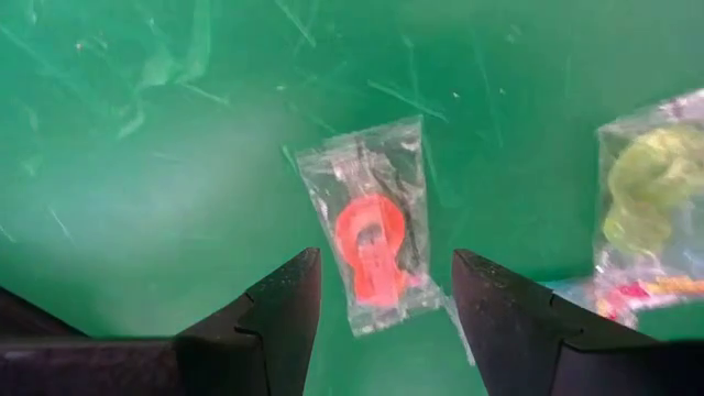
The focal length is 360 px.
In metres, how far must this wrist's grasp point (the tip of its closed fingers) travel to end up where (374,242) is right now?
0.019

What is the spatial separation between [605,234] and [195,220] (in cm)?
14.5

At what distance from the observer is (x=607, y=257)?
124 millimetres

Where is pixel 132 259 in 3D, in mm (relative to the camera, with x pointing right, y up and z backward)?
(-90, -23, -144)

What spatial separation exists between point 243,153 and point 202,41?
3.4 centimetres

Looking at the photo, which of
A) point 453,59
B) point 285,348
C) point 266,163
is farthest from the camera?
point 266,163

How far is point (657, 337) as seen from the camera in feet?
0.503

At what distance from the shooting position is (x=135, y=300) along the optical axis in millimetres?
158

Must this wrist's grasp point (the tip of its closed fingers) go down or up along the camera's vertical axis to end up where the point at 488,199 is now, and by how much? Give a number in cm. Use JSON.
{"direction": "up", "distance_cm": 2.0}

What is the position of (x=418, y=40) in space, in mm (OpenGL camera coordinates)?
(17, 43, -95)

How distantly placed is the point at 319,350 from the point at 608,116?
0.491ft

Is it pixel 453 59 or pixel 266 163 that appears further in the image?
pixel 266 163

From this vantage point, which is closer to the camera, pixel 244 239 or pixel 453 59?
pixel 453 59

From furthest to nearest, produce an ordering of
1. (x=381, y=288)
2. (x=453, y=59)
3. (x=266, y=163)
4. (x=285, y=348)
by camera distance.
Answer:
(x=381, y=288) → (x=266, y=163) → (x=453, y=59) → (x=285, y=348)

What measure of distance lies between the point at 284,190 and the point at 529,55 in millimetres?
84

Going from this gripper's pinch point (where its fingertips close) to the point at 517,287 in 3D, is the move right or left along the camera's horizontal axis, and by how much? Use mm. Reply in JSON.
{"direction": "right", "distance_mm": 26}

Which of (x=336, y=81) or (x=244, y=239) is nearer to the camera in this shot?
(x=336, y=81)

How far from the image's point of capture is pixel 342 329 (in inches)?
6.38

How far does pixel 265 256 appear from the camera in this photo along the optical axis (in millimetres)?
140

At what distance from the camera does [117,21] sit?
0.312 ft

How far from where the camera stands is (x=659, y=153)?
0.345 feet

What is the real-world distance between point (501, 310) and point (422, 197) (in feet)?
0.170

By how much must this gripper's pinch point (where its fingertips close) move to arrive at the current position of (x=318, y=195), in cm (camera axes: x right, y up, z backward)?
(-2.3, 2.1, -1.3)

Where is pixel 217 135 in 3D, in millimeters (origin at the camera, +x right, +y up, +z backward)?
(-44, 21, -112)

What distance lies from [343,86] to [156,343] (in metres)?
0.084

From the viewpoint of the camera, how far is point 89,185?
0.409 ft

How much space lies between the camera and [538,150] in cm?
11.0
